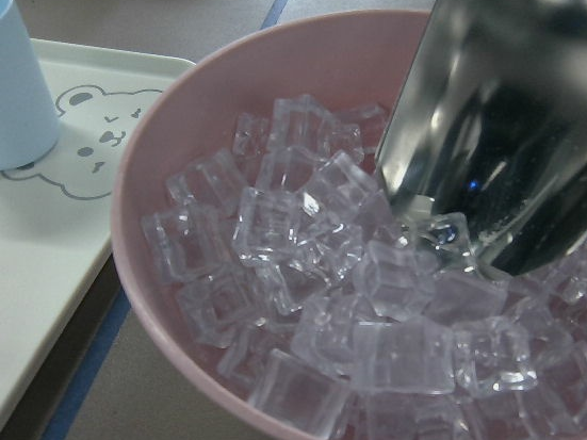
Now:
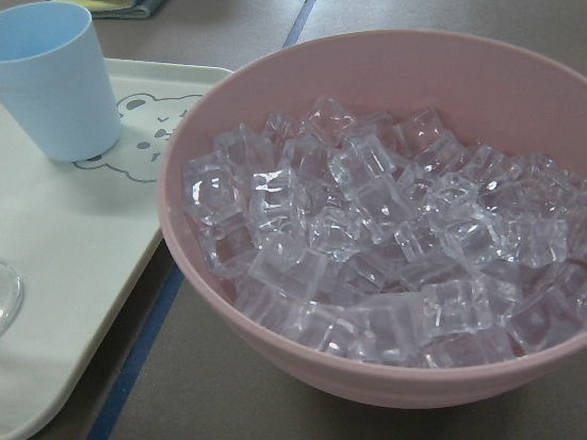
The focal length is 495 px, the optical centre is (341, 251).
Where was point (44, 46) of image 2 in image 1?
out of view
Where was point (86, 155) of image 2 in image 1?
[16, 162]
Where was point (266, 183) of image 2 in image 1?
moved
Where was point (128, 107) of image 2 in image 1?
[72, 101]
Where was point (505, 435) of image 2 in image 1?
out of view
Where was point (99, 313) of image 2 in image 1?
[14, 373]
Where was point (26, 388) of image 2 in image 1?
out of view
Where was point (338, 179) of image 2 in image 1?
moved
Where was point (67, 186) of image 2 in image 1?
out of view
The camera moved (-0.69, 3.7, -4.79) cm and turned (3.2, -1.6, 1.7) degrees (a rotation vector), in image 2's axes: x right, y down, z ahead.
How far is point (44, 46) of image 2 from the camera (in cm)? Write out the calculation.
Same point in image 1: out of view, so can't triangulate
Depth by eye ≈ 33.9 cm
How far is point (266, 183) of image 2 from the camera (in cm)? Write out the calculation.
Same point in image 1: it moved, so can't triangulate
Depth by eye ≈ 22.4 cm
